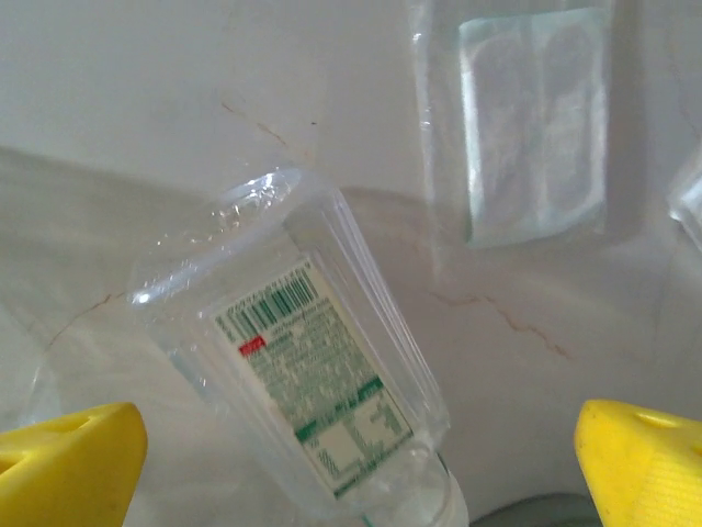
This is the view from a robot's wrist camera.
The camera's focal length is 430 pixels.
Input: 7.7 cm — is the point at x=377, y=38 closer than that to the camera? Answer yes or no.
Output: No.
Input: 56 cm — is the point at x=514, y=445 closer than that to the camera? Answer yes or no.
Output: Yes.
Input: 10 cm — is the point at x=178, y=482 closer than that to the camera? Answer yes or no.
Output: No.
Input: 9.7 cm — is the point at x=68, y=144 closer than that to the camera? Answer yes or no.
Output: No.
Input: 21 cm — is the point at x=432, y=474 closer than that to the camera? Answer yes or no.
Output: Yes.
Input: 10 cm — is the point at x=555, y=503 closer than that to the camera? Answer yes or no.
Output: No.
